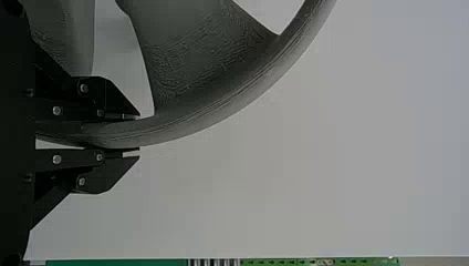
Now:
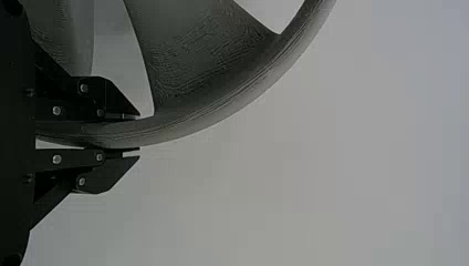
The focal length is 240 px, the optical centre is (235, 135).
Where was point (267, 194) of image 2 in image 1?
[262, 187]
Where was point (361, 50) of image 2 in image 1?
[343, 59]
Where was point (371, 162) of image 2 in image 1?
[354, 157]
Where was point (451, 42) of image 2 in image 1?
[424, 50]
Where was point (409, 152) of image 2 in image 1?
[389, 148]
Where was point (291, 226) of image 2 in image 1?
[284, 215]
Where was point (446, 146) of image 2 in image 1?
[422, 143]
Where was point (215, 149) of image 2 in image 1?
[216, 148]
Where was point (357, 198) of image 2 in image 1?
[343, 190]
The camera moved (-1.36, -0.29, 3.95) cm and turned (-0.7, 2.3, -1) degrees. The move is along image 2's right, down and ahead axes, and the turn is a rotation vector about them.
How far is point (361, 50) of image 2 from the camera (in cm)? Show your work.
In image 1: (343, 59)
Lens distortion: small
Without the rotation = (343, 59) rotated by (0.7, -2.3, 1) degrees = (333, 59)
Shift in x = 333 - 361 = -28 px
Pixels from centre = 333 - 235 = 98 px
Depth = (focal length · move right - pixels from centre · move ahead) / shift = (240 · (-1.36) - 98 · 3.95) / (-28) = (-326.4 - 387.1) / (-28) = -713.5 / (-28) = 25.5 cm
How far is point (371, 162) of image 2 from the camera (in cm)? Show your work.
In image 1: (354, 157)
Lens distortion: small
Without the rotation = (354, 157) rotated by (0.7, -2.3, 1) degrees = (342, 156)
Shift in x = 342 - 371 = -29 px
Pixels from centre = 342 - 235 = 107 px
Depth = (focal length · move right - pixels from centre · move ahead) / shift = (240 · (-1.36) - 107 · 3.95) / (-29) = (-326.4 - 422.65) / (-29) = -749.05 / (-29) = 25.8 cm
